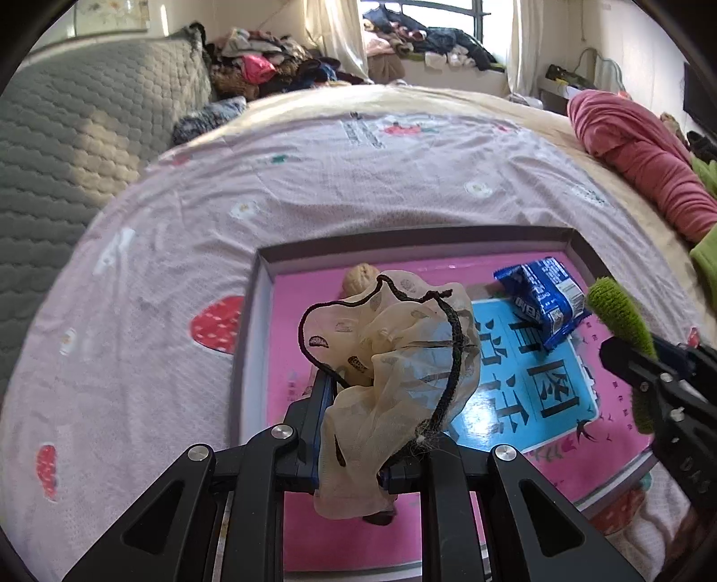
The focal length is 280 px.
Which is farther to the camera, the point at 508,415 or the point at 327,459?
the point at 508,415

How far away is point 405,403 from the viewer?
7.2 cm

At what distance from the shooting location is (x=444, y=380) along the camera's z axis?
72 mm

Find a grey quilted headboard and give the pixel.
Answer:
[66, 134]

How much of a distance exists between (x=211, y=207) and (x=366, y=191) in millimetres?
191

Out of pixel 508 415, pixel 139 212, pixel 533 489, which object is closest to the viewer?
pixel 533 489

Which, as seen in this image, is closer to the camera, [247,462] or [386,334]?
[247,462]

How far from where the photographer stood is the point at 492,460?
64 mm

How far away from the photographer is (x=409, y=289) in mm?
100

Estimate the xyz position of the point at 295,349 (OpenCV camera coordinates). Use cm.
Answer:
(-4.0, 2.9, 18.2)

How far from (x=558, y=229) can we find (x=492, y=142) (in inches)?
12.03

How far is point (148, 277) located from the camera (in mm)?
235

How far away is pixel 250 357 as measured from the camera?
6.39 inches

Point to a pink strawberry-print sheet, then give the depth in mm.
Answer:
(313, 179), 310 mm

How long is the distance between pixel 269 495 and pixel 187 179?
489 mm

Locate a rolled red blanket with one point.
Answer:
(641, 152)

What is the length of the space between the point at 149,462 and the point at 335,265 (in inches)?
8.26

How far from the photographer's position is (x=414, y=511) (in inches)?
4.60

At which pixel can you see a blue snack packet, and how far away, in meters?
[542,296], 0.166 meters

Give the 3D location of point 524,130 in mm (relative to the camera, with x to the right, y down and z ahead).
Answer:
(433, -452, 499)

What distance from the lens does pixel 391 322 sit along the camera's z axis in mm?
92

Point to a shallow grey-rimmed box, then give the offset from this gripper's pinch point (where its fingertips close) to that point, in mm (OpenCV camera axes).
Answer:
(255,323), offset (-66, -24, 46)

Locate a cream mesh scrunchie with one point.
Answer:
(395, 354)
